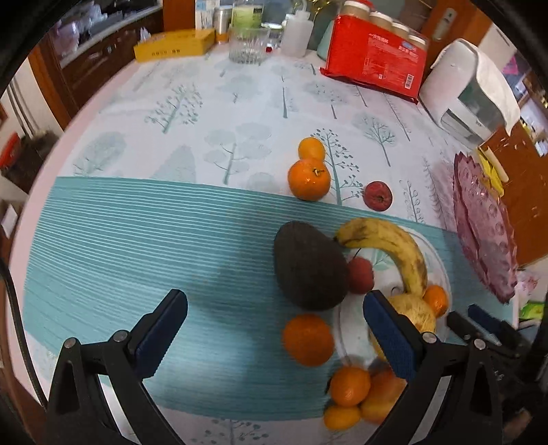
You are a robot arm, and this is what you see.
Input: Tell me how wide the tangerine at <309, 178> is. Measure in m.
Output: 0.043 metres
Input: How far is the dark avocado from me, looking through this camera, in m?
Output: 0.144 metres
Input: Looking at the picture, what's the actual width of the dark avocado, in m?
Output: 0.056 metres
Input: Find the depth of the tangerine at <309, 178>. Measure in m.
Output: 0.194 metres
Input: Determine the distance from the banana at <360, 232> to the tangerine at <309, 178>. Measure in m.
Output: 0.072 metres
